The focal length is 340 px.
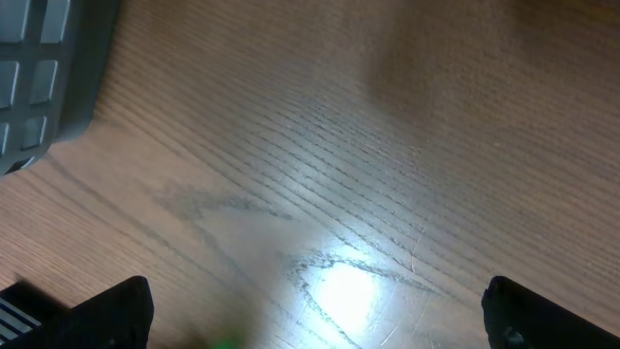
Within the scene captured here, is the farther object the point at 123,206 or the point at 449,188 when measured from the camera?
the point at 123,206

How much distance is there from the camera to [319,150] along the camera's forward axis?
213mm

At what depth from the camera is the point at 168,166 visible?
24.5cm

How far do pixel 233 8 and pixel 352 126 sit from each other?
0.323ft

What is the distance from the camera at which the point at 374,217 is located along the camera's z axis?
0.215 m

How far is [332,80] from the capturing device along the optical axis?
199 millimetres

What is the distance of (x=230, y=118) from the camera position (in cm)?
22.2

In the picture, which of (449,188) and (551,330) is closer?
(551,330)

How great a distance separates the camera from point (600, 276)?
0.189 meters

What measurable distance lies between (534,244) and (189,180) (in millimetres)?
223

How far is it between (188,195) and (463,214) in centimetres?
18.4

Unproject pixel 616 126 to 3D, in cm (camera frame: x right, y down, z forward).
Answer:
(15.3, -2.4, 16.8)

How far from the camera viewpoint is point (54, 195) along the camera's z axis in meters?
0.282

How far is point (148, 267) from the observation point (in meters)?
0.277

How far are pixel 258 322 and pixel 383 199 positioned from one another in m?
0.140

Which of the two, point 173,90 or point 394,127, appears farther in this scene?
point 173,90

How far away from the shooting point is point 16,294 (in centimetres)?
31.7

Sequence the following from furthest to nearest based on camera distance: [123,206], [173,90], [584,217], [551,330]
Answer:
[123,206]
[173,90]
[584,217]
[551,330]

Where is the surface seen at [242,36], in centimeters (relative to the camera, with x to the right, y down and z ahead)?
(-4.1, -8.3, 20.6)

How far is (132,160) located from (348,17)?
18.1 cm

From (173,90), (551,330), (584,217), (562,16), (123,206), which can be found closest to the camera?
(551,330)

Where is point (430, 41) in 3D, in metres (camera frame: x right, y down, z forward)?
(0.063, -0.070, 0.180)

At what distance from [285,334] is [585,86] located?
0.801 ft
